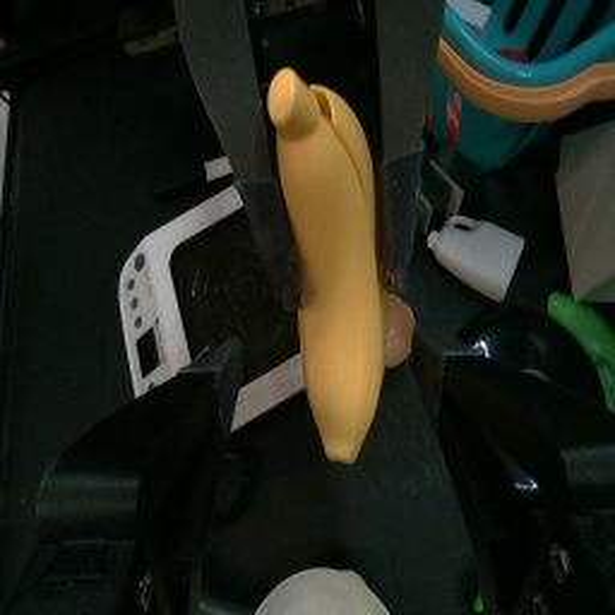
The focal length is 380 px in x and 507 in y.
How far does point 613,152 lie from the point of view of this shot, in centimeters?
It's roughly 26.6 cm from the lens.

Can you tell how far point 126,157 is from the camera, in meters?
Around 0.440 m.

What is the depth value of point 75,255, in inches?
Close to 16.0 in.

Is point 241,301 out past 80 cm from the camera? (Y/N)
N

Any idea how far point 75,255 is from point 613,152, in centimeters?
It's about 49.2 cm.

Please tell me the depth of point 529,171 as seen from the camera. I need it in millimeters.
Maybe 353 mm.

